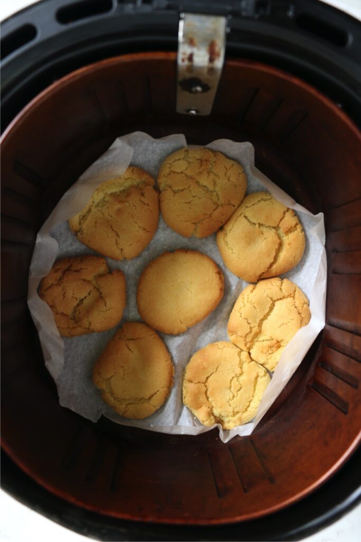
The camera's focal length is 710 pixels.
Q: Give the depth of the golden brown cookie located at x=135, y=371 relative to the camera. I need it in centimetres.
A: I'd estimate 44.4 centimetres.
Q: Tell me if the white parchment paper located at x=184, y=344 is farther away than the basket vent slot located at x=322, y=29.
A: Yes
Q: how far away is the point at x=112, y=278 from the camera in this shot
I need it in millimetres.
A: It's 439 millimetres away.
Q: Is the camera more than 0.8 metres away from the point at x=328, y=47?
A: No
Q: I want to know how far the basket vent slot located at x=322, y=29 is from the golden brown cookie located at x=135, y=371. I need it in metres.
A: ~0.226 metres
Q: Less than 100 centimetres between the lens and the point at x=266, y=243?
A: Yes
